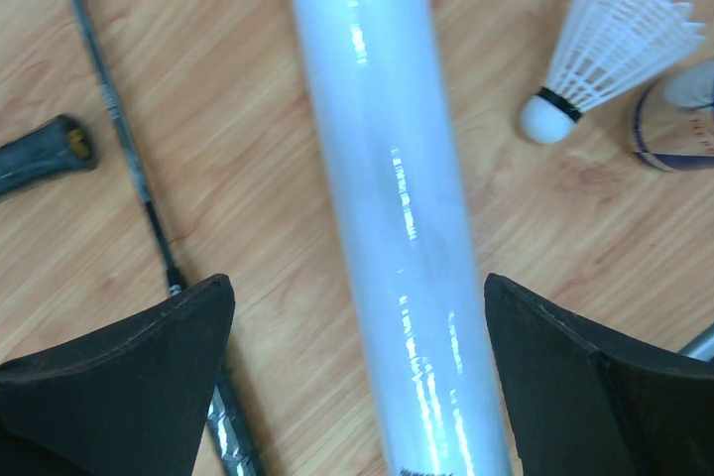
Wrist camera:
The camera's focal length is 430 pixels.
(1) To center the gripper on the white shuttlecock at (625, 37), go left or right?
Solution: Right.
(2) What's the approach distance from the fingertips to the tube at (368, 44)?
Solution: 10.1 centimeters.
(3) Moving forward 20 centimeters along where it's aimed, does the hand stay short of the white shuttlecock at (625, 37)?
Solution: No.
